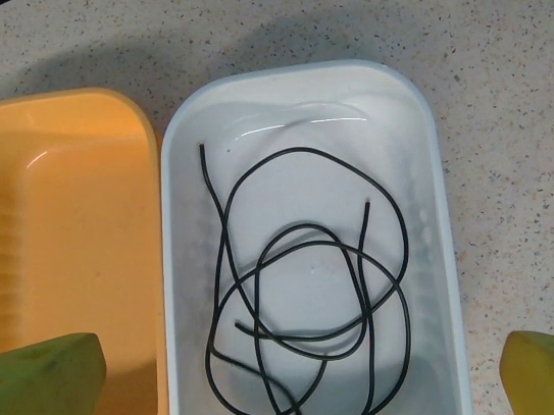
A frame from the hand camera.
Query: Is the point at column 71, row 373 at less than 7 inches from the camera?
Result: yes
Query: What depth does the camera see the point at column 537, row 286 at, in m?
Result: 0.257
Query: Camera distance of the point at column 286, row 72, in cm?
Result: 24.0
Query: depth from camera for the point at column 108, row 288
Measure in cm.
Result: 31.0
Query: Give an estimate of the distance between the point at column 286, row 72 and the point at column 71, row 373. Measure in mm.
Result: 200
